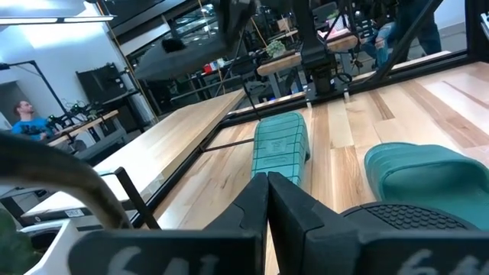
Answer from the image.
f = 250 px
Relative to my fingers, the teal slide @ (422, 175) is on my right.
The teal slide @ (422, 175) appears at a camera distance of twenty-seven centimetres.
